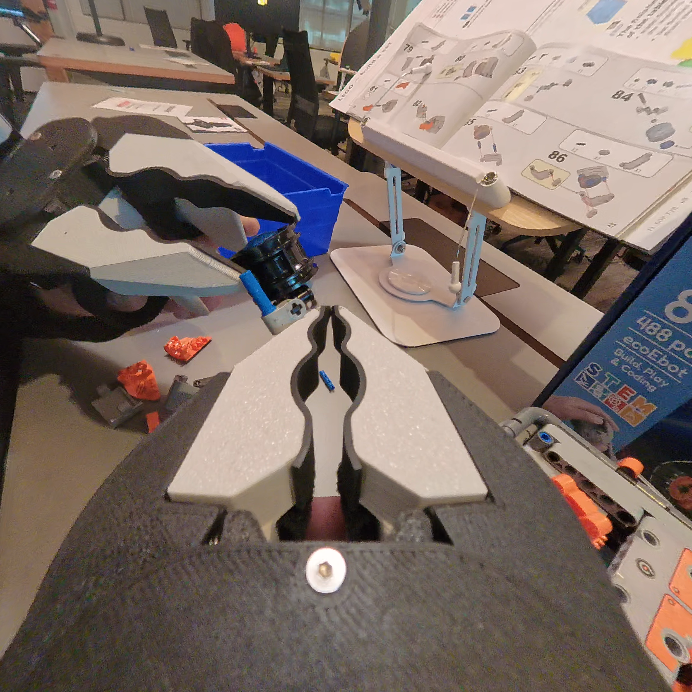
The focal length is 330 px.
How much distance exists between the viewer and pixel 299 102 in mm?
2508

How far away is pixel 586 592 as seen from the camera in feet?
0.18

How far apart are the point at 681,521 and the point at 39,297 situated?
0.37 metres

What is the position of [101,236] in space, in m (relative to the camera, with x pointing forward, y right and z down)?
(0.127, -0.098, -0.044)

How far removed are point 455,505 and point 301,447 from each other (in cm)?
3.2

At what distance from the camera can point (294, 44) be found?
2.17 meters

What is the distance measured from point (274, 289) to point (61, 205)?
0.375ft

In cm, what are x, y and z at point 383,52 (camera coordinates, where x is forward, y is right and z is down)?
(44.2, 4.8, -39.3)

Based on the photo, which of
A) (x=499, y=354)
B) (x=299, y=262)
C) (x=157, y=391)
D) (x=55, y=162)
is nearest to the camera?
(x=299, y=262)

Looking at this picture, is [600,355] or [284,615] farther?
[600,355]

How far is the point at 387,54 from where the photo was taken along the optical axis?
1.428 feet

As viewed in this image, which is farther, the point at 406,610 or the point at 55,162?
the point at 55,162

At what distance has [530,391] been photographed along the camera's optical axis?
1.174 feet

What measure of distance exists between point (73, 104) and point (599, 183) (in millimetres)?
1456

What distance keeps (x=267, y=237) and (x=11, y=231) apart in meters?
0.12

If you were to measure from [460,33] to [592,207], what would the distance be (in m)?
0.29

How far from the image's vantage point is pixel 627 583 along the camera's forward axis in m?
0.12

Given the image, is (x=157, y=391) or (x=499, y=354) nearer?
(x=157, y=391)

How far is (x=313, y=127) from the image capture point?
2.41m

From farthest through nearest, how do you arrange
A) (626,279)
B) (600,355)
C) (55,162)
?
1. (626,279)
2. (600,355)
3. (55,162)

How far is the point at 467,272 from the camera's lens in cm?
38.9

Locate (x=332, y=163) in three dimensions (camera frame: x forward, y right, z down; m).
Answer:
(0.902, -0.042, -0.502)

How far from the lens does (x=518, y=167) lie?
27.8cm
